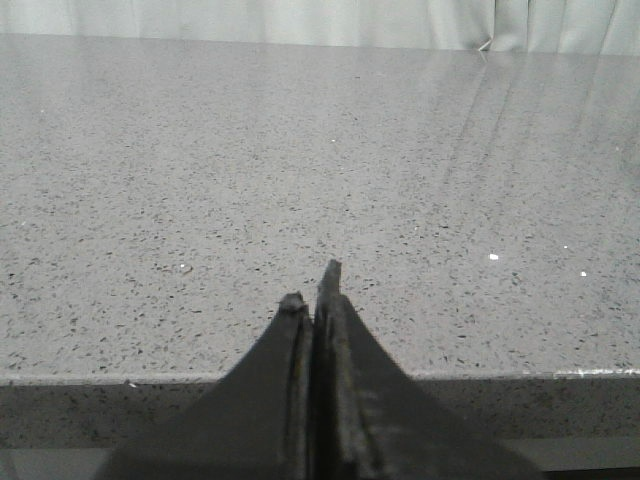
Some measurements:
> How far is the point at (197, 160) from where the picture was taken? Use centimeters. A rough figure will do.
It's 35 centimeters away.
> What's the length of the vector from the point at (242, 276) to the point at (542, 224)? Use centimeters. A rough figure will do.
I get 18 centimeters.
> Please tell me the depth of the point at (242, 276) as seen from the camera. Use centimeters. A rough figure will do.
The point at (242, 276) sits about 24 centimeters away.
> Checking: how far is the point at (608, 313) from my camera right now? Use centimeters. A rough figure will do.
Approximately 22 centimeters.
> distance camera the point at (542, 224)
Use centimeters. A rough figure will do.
Approximately 29 centimeters.
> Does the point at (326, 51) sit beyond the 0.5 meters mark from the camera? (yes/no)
Yes
